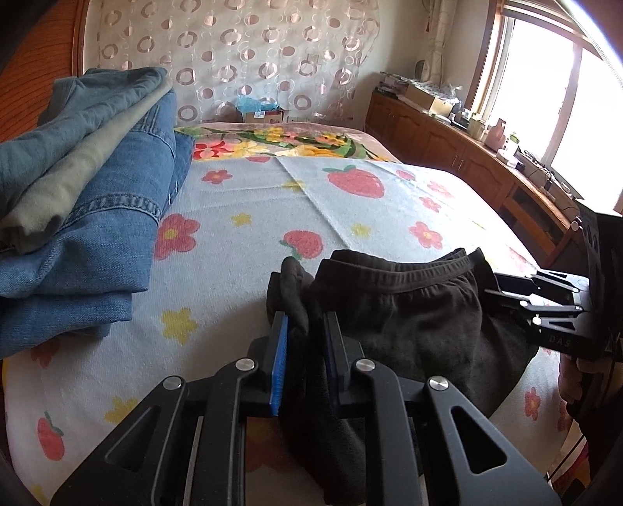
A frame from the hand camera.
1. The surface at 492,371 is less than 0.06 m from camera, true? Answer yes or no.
No.
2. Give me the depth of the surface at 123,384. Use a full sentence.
The distance from the camera to the surface at 123,384 is 0.101 m.
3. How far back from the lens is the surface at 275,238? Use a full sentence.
The camera sees the surface at 275,238 at a depth of 0.202 m.
